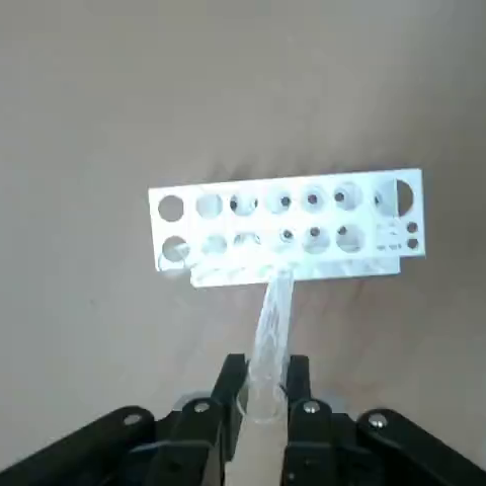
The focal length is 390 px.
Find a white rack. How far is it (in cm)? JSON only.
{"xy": [288, 223], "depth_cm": 31.0}
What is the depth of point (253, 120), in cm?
40.0
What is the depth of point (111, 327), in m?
0.435
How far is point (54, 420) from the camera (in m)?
0.452
